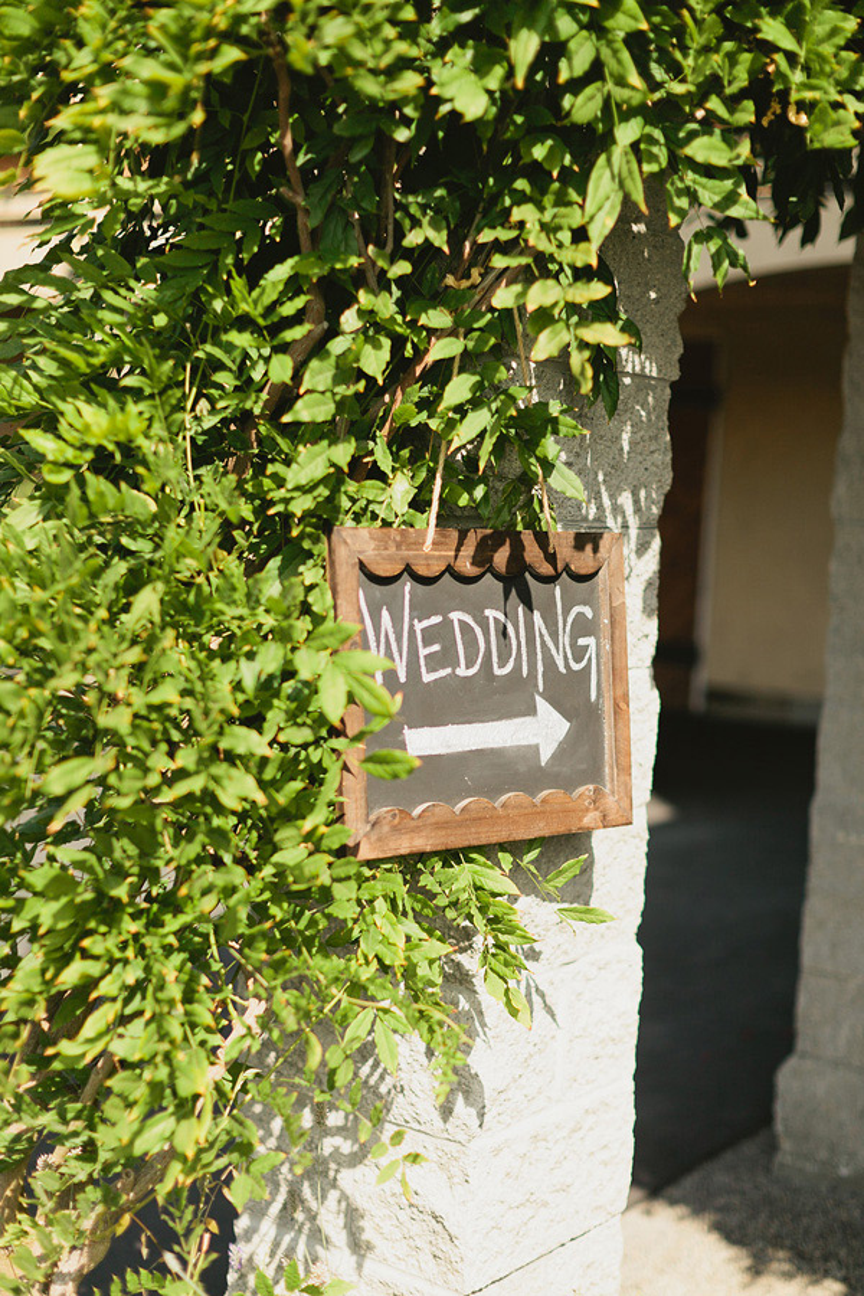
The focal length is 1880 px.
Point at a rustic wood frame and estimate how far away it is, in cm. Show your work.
Pixel: (513, 804)
Edge pixels: (481, 530), (496, 841)
Size in pixels = sqrt((496 - 481)^2 + (841 - 530)^2) = 311 px
Actual size: about 39.0 cm
Depth = focal length * actual size / size in pixels = 1880 * 39.0 / 311 = 235.8 cm
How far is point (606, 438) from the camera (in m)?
2.62
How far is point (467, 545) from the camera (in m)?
2.33
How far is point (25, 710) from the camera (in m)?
1.95
